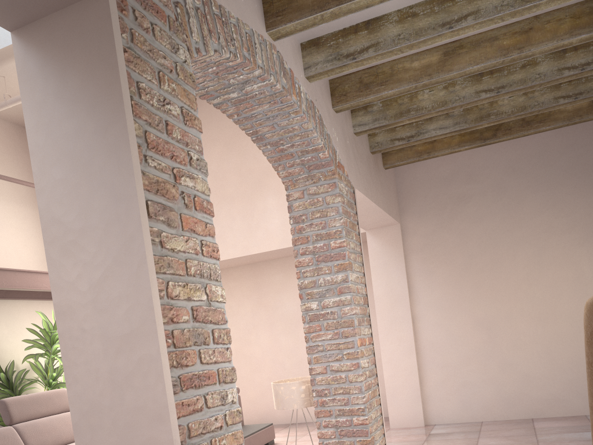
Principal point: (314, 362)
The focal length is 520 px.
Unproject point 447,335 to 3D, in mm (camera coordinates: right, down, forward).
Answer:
(1448, -294, 5714)

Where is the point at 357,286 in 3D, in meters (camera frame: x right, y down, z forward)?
(0.31, -0.55, 3.77)

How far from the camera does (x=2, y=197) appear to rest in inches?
248

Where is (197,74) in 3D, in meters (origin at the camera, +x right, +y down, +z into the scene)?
(-0.54, -1.32, 2.40)

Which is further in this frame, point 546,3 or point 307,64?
point 307,64

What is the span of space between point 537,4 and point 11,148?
6231 millimetres

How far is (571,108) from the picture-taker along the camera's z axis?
14.9ft

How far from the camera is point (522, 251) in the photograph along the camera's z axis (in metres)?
5.38

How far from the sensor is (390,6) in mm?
2881

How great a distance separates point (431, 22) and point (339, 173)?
41.7 inches

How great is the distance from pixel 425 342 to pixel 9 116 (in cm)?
566

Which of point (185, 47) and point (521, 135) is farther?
point (521, 135)

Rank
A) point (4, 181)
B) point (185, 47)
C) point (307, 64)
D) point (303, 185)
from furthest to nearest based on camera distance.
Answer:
1. point (4, 181)
2. point (303, 185)
3. point (307, 64)
4. point (185, 47)

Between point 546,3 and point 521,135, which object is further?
point 521,135

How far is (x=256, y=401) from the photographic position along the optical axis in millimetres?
7358

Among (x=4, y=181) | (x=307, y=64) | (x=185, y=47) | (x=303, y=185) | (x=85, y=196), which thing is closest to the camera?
(x=85, y=196)

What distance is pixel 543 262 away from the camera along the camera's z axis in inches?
210

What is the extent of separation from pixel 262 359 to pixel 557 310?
12.3 ft

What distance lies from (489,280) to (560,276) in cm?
68

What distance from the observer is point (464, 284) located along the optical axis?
5601 mm

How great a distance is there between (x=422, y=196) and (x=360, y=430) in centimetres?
311

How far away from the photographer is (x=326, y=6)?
252cm

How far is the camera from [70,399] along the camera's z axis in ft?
5.63
